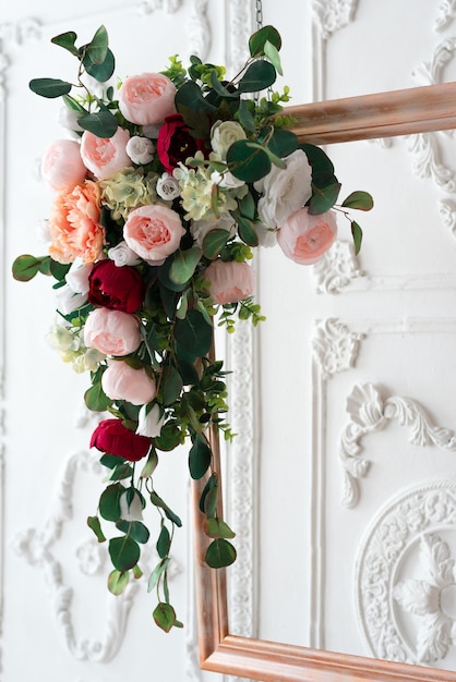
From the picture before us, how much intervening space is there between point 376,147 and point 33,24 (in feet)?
2.59

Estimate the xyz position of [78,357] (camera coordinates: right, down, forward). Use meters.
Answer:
(-0.20, 0.02, 0.98)

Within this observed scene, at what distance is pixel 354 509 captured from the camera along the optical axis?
1187 mm

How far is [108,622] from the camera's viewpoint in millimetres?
1438

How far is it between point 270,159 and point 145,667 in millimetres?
1043

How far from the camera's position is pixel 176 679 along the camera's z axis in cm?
139

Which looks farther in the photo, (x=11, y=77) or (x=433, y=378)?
(x=11, y=77)

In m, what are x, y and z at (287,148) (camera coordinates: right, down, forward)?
(0.07, -0.22, 0.85)

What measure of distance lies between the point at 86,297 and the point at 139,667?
2.75ft

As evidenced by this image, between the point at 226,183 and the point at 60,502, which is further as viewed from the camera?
the point at 60,502

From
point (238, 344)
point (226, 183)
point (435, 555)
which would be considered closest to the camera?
point (226, 183)

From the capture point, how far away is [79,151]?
0.93 meters

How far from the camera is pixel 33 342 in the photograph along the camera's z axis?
1507mm

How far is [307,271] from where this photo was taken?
1238mm

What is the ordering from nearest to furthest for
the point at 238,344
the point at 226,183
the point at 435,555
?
the point at 226,183
the point at 435,555
the point at 238,344

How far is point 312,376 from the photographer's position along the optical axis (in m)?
1.22

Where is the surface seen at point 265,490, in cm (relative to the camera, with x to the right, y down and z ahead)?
(7, 26, 128)

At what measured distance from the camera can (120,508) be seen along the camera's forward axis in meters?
0.97

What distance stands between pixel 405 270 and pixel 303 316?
191 millimetres

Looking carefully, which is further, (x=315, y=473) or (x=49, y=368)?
(x=49, y=368)

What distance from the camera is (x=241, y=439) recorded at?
4.24 feet

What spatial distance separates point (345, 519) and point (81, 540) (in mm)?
564

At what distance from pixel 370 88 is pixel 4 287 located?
0.82m
